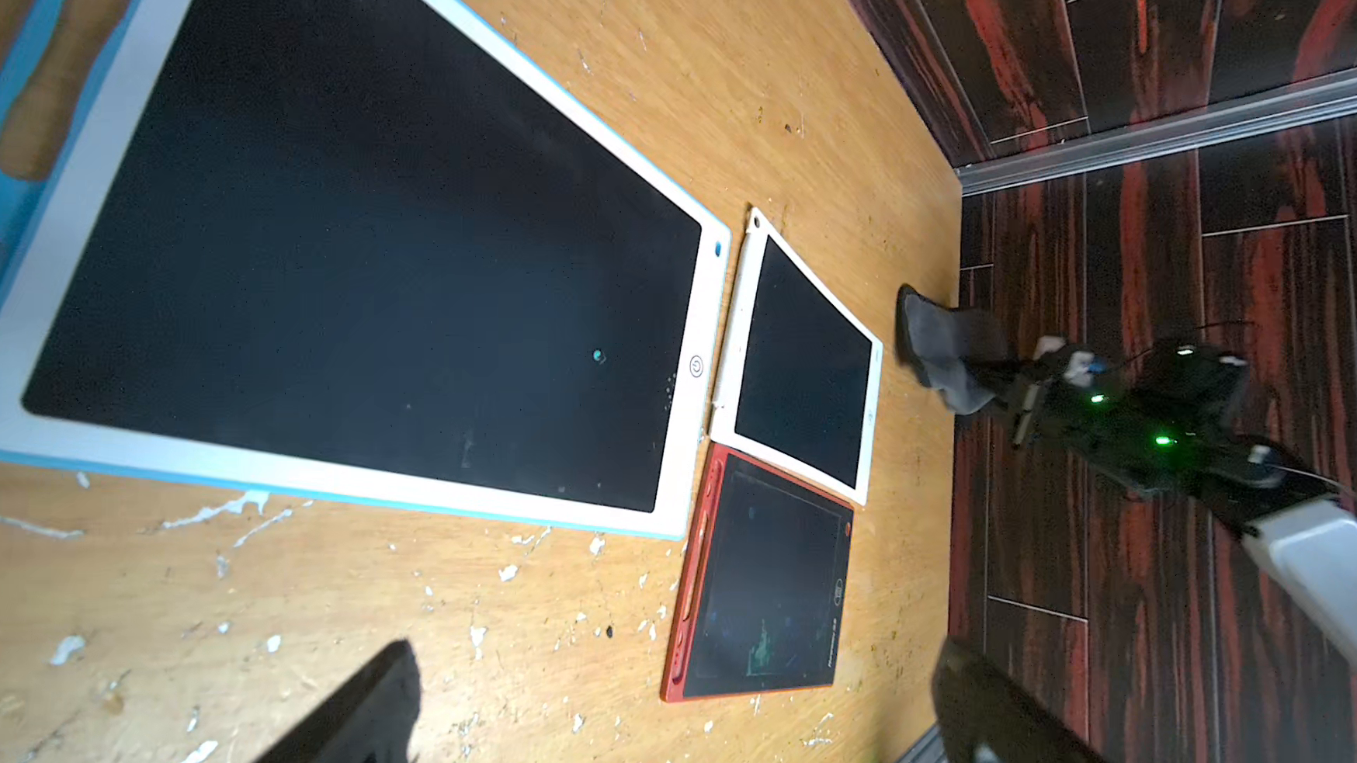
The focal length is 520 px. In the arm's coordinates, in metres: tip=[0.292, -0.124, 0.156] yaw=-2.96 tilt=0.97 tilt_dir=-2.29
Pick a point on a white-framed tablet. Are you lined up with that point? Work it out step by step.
White-framed tablet: at (799, 356)
Spot straight below the gripper: (363, 533)
Offset right in the image ≈ 0.317 m
Offset up in the image ≈ 0.079 m
Image right, in the arm's axes = (cos(yaw), sin(yaw)) = (cos(-2.96), sin(-2.96)) = (-0.984, -0.181)
Image up, in the arm's axes = (-sin(yaw), cos(yaw)) = (0.181, -0.984)
Move = offset right × image right + offset up × image up = 0.317 × (-0.984, -0.181) + 0.079 × (0.181, -0.984) = (-0.298, -0.135) m
Target = tip + move = (0.292, -0.124) + (-0.298, -0.135) = (-0.006, -0.259) m
Distance to move = √((-0.298)² + (-0.135)²) = 0.327 m
Lined up (within 0.02 m)? 0.327 ≥ 0.02, so no
